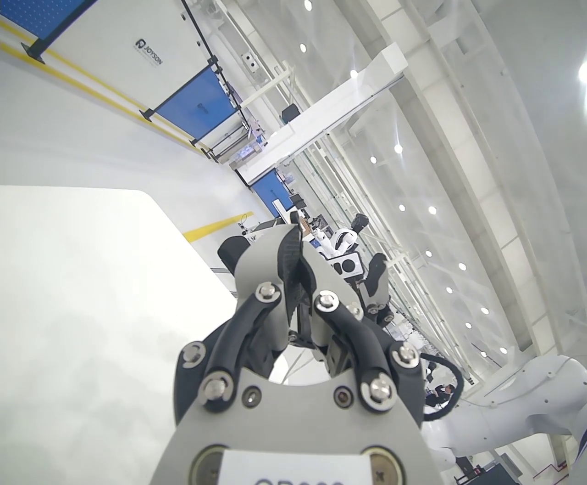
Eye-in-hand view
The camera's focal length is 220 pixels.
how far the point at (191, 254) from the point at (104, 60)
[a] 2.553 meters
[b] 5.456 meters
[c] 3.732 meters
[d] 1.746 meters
[a]
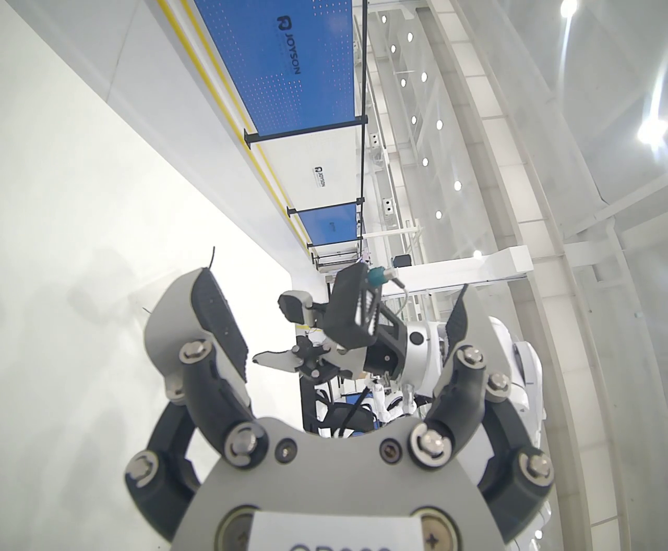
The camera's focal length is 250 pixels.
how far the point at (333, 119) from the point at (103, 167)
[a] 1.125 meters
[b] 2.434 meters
[b]
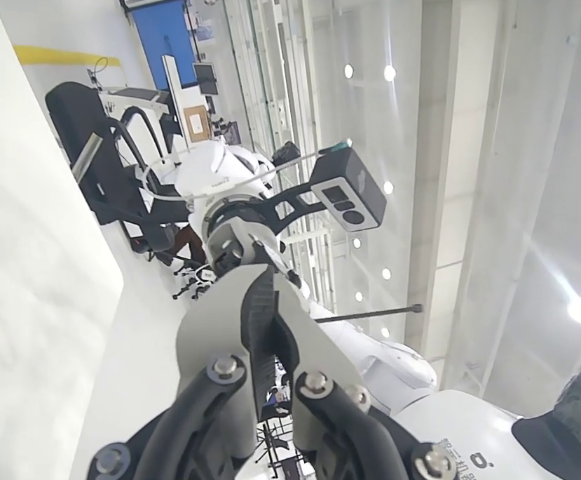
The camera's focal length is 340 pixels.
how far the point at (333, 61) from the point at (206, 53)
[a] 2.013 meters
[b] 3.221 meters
[a]
